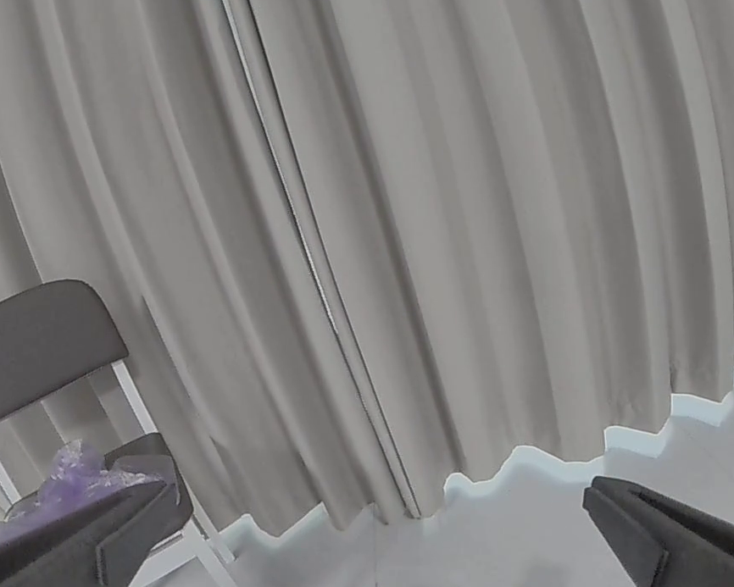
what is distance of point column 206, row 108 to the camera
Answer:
That's 801 millimeters.
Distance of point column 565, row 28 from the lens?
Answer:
Roughly 688 millimeters.
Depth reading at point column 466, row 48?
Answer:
Roughly 719 millimeters from the viewpoint.
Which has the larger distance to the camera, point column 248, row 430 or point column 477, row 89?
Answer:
My answer is point column 248, row 430.
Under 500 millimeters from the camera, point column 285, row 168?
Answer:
No.
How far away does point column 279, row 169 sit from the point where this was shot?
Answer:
Close to 762 millimeters.
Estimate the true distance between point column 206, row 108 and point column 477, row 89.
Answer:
Around 528 millimeters, point to point.
